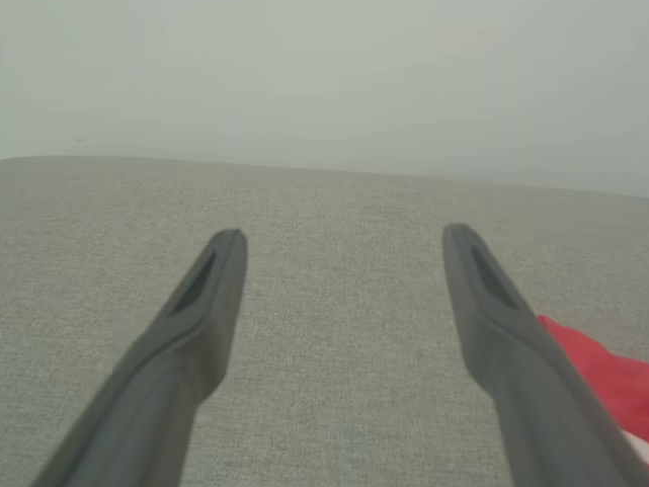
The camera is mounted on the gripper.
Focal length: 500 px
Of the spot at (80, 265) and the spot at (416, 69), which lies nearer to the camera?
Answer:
the spot at (80, 265)
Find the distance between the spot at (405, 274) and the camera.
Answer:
35 cm
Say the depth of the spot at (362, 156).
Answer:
69 cm
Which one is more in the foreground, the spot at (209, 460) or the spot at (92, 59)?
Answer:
the spot at (209, 460)
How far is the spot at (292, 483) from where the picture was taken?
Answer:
24 cm
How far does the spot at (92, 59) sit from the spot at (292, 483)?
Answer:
61 cm
